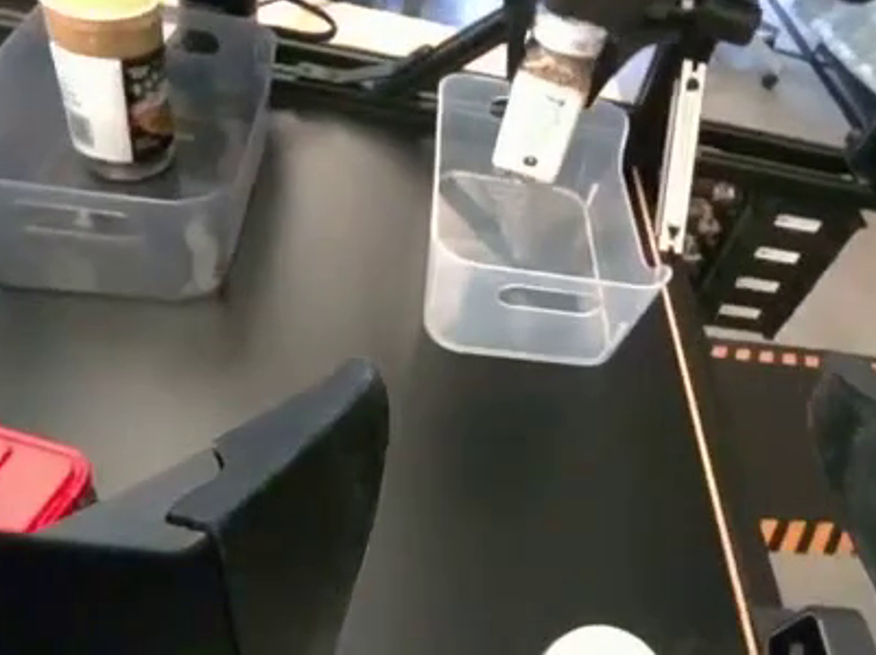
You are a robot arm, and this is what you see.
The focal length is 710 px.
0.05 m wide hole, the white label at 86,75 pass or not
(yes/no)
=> yes
